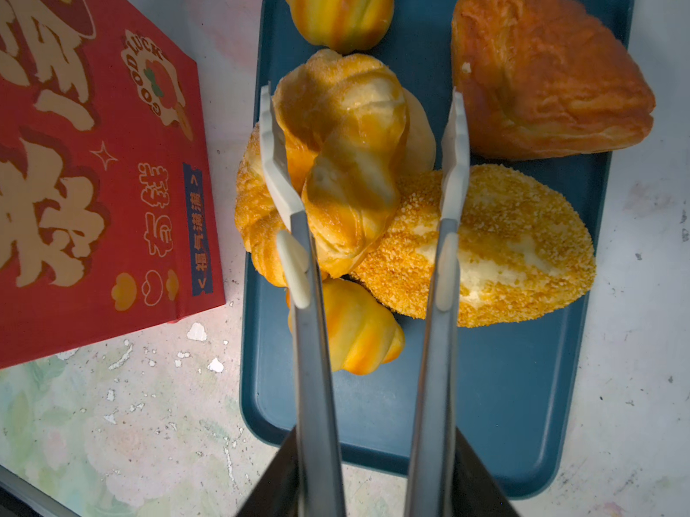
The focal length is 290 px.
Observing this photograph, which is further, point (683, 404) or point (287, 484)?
point (683, 404)

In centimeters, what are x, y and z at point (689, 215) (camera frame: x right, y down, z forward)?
(24.9, -3.0, 19.0)

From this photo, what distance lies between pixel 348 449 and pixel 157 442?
0.680 feet

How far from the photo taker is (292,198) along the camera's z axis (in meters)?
0.110

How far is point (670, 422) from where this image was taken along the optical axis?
0.196 meters

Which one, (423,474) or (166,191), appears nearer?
(423,474)

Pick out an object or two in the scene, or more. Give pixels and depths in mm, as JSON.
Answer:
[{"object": "top bread", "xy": [347, 157], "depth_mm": 151}, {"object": "tray", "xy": [487, 380], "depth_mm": 225}]

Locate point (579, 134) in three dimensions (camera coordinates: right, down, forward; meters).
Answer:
(0.149, -0.074, 0.175)

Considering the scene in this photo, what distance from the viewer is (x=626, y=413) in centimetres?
20.3

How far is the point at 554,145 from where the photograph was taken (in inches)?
7.31

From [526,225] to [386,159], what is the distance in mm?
81

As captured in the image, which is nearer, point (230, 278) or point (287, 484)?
point (287, 484)

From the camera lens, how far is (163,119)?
228 millimetres

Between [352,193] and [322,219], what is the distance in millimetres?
21

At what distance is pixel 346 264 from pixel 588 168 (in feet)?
0.635

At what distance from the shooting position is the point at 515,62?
175 mm

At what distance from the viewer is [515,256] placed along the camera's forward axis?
14.8 centimetres

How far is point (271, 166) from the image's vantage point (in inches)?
4.67
